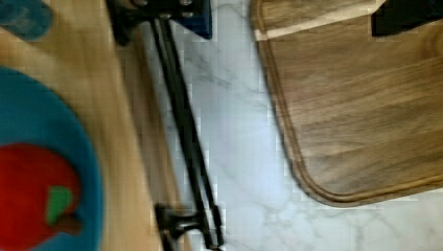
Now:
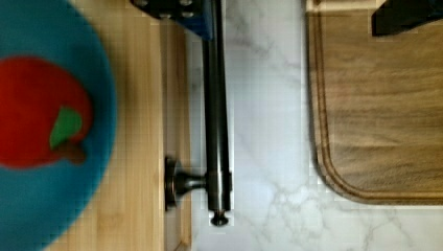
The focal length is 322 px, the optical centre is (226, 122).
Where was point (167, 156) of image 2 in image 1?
[157, 205]
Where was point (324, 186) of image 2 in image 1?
[307, 198]
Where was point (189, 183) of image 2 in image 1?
[180, 226]
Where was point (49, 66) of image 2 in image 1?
[31, 150]
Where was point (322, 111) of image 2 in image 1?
[289, 129]
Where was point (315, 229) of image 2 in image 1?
[309, 241]
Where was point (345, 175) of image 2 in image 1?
[323, 184]
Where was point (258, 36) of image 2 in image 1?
[218, 71]
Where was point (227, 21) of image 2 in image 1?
[186, 62]
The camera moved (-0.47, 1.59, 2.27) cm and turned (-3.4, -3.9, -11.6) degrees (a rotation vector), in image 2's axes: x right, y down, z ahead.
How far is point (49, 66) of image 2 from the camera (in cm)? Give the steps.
In image 1: (31, 150)
Lens distortion: small
Corrected for the turn = (31, 150) rotated by (3.4, 3.9, 11.6) degrees = (60, 94)
Shift in y = 94 − 66 = 28 px
Pixels from centre = 94 − 122 = -28 px
Depth = (focal length × move down − pixels from centre × move ahead) / shift = (322 × 1.59 − (-28) × 2.27) / 28 = (511.98 − (-63.56)) / 28 = 575.54 / 28 = 20.6 cm
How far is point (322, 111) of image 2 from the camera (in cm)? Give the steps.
In image 1: (289, 129)
Lens distortion: small
Corrected for the turn = (289, 129) rotated by (3.4, 3.9, 11.6) degrees = (311, 125)
Shift in y = 125 − 111 = 14 px
Pixels from centre = 125 − 122 = 3 px
Depth = (focal length × move down − pixels from centre × move ahead) / shift = (322 × 1.59 − 3 × 2.27) / 14 = (511.98 − 6.81) / 14 = 505.17 / 14 = 36.1 cm
